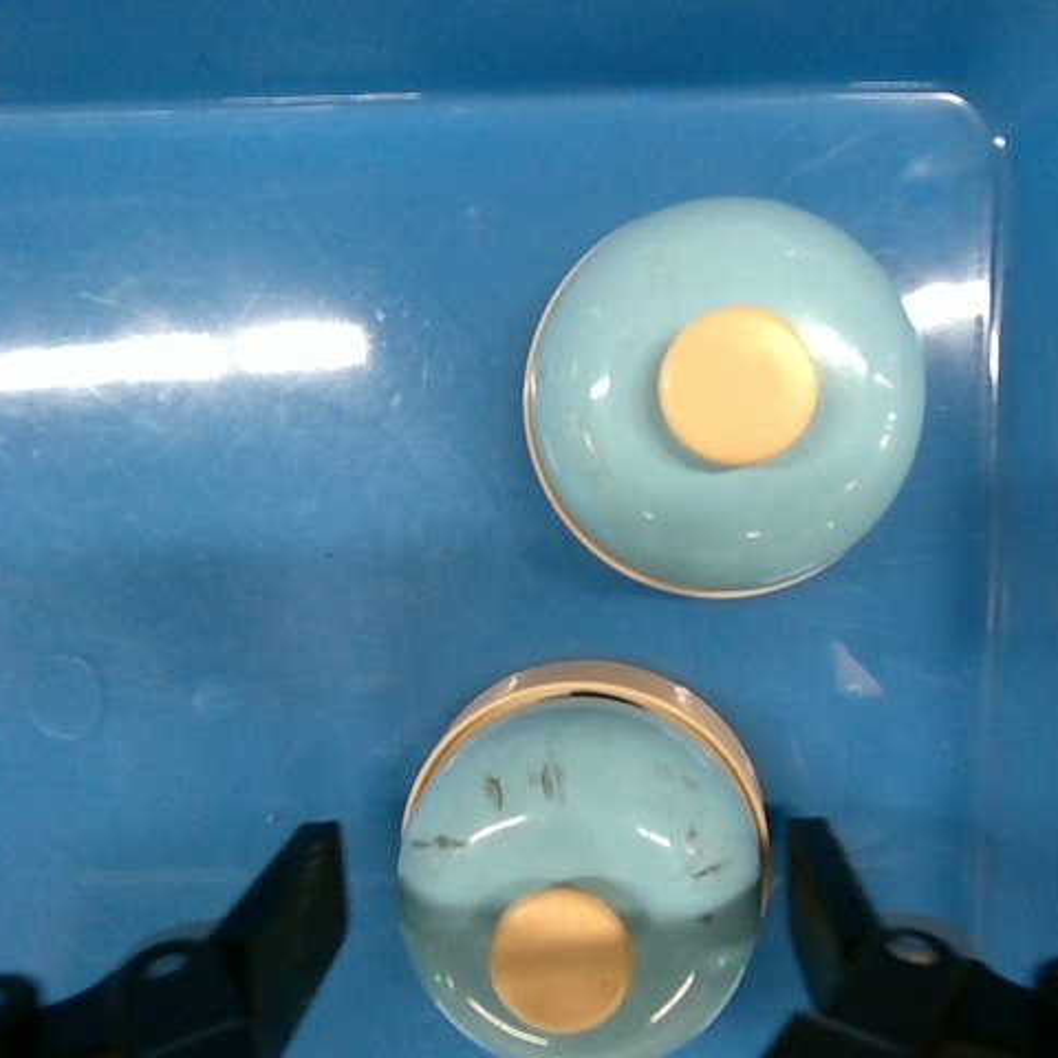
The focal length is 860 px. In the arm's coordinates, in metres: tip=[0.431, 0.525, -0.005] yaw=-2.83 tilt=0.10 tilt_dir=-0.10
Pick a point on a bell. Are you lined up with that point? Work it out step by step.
Bell: pixel (583, 849)
Where the gripper would land: (564, 843)
Offset right in the picture: about 0.009 m
Offset up in the picture: about 0.019 m
Picture right, in the arm's axes = (cos(yaw), sin(yaw)) = (cos(-2.83), sin(-2.83)) = (-0.952, -0.307)
Picture up, in the arm's axes = (-sin(yaw), cos(yaw)) = (0.307, -0.952)
Move = offset right * picture right + offset up * picture up = 0.009 * (-0.952, -0.307) + 0.019 * (0.307, -0.952) = (-0.003, -0.021) m
Target = tip + move = (0.431, 0.525) + (-0.003, -0.021) = (0.428, 0.504) m
Distance to move = sqrt((-0.003)^2 + (-0.021)^2) = 0.021 m
Lined up (within 0.02 m)? 0.021 >= 0.02, so no
